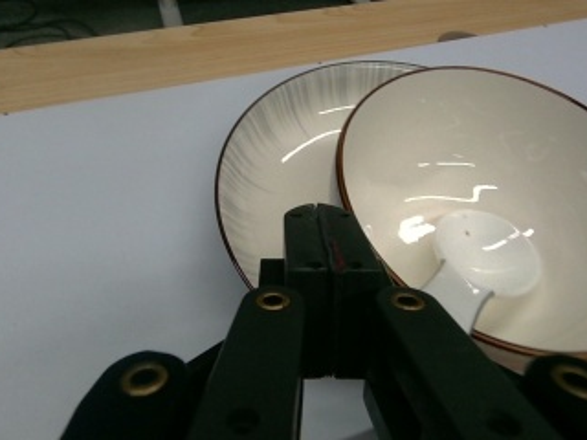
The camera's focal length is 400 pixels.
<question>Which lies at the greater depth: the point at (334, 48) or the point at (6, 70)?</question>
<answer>the point at (334, 48)</answer>
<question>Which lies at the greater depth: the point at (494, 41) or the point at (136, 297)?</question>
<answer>the point at (494, 41)</answer>
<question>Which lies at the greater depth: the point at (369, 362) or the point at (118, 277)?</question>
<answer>the point at (118, 277)</answer>
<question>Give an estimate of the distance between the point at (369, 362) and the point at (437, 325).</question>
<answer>about 1.8 cm</answer>
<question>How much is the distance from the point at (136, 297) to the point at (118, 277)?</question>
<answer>about 1.3 cm</answer>
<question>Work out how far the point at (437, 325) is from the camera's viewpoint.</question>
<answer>about 6.8 cm</answer>
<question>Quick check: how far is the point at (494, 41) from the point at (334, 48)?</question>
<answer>about 12.5 cm</answer>
